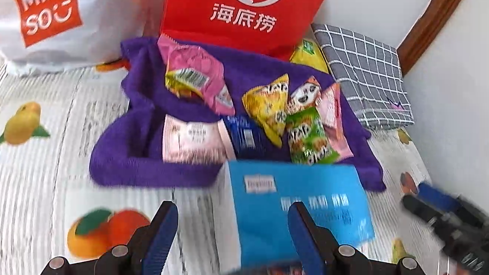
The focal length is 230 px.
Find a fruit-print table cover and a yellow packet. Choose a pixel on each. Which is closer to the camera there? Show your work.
Fruit-print table cover: at (70, 106), depth ≈ 22.3 cm
Yellow packet: at (264, 103), depth ≈ 25.5 cm
Comparison: 22.3 < 25.5
Answer: fruit-print table cover
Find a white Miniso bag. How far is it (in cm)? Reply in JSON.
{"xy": [79, 10], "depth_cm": 18.2}
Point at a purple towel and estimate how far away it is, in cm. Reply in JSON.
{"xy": [128, 152], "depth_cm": 18.3}
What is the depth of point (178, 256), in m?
0.182
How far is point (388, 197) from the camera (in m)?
0.313
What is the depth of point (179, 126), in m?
0.231
